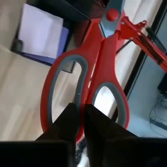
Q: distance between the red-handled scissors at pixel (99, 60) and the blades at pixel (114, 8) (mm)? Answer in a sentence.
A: The 3D distance between the red-handled scissors at pixel (99, 60) and the blades at pixel (114, 8) comes to 46 mm.
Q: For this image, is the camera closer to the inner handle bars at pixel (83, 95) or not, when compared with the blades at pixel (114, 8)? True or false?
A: true
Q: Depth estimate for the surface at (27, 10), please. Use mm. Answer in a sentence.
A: The image puts the surface at (27, 10) at a depth of 235 mm.
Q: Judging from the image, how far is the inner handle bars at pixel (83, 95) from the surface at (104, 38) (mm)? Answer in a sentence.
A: The surface at (104, 38) lies at a distance from the inner handle bars at pixel (83, 95) of about 52 mm.
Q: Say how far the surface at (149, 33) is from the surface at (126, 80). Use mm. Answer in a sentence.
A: Measured in 3D, the distance from the surface at (149, 33) to the surface at (126, 80) is 204 mm.
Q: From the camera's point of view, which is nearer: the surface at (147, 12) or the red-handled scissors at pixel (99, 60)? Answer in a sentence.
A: Between the surface at (147, 12) and the red-handled scissors at pixel (99, 60), the one more in the foreground is the red-handled scissors at pixel (99, 60).
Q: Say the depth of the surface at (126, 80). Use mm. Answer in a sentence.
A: Relative to the camera, the surface at (126, 80) sits at a depth of 494 mm.
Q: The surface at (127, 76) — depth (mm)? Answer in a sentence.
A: Along the camera's viewing axis, the surface at (127, 76) is 492 mm out.
